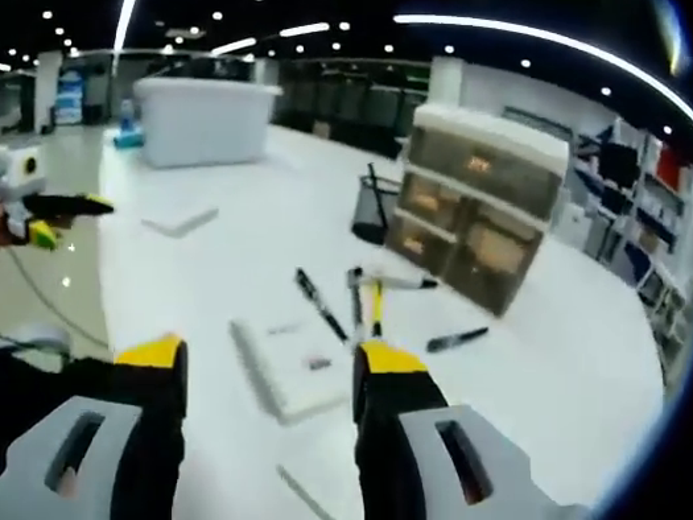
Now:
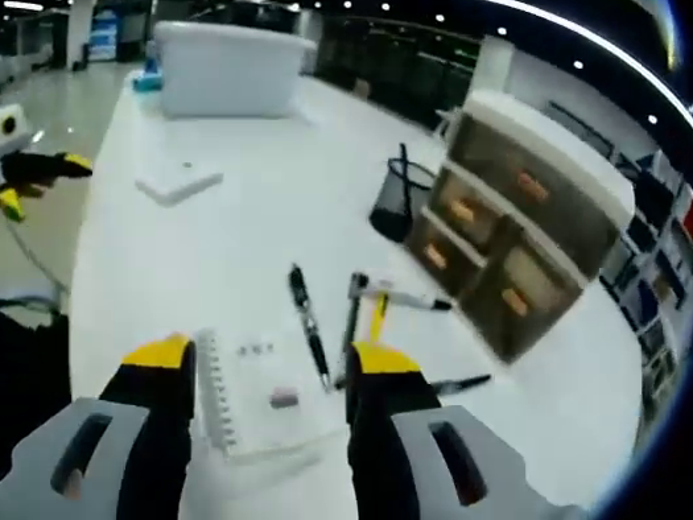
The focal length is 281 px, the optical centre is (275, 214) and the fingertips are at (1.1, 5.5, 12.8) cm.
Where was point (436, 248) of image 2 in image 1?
[412, 238]
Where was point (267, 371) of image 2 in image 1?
[296, 345]
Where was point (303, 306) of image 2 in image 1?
[313, 297]
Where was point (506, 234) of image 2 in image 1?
[466, 211]
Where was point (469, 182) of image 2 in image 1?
[429, 177]
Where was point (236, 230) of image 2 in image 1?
[241, 249]
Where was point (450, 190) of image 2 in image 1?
[415, 189]
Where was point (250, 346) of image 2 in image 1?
[276, 328]
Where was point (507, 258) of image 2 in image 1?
[472, 228]
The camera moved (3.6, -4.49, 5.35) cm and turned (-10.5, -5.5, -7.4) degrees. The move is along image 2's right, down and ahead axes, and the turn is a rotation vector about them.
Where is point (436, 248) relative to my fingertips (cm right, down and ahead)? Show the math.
In image 1: (412, 238)
Lens distortion: noticeable, but triangulation still works here
With the camera's turn undone = (412, 238) rotated by (10.5, 5.5, 7.4) degrees = (445, 207)
Parallax in y = 207 - 248 = -41 px
Pixels from centre = 207 - 214 = -7 px
Depth = (focal length × move down - pixels from centre × move ahead) / parallax = (281 × (-4.49) - (-7) × 5.35) / (-41) = (-1261.69 - (-37.45)) / (-41) = -1224.24 / (-41) = 29.9 cm
Right of the camera ≈ 19.6 cm
Down from the camera ≈ 4.1 cm
From the fingertips = (right, down, depth) - fingertips = (19.6, 4.1, 29.9) - (1.1, 5.5, 12.8) = (18.5, -1.4, 17.1) cm
Between the fingers? no
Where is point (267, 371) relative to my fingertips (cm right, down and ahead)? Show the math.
In image 1: (296, 345)
Lens distortion: too large to triangulate
Depth ≈ 18.9 cm
Right of the camera ≈ -0.6 cm
Down from the camera ≈ 11.9 cm
From the fingertips = (right, down, depth) - fingertips = (-0.6, 11.9, 18.9) - (1.1, 5.5, 12.8) = (-1.7, 6.4, 6.1) cm
Between the fingers? no
